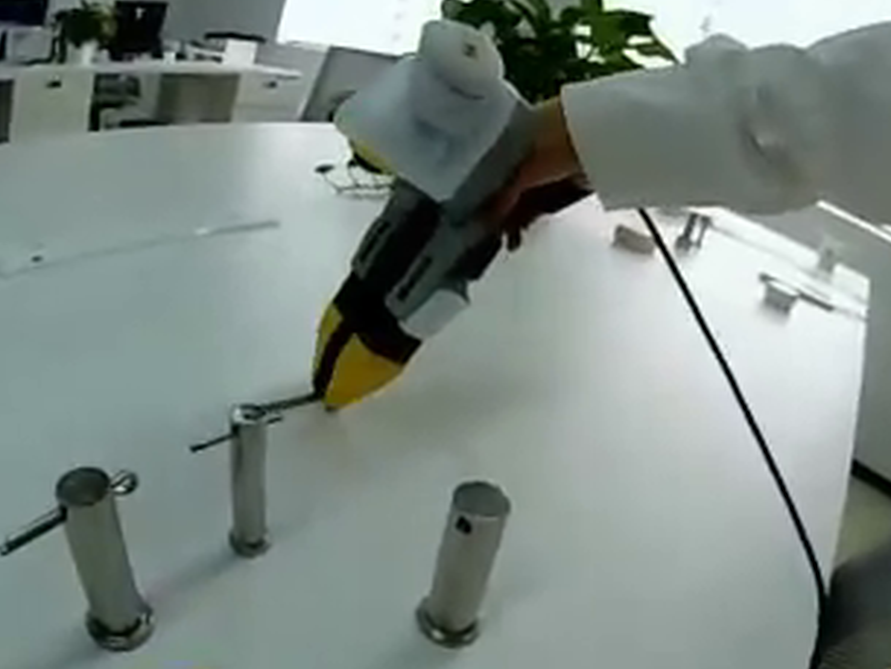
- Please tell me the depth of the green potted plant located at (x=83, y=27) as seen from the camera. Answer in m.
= 1.962
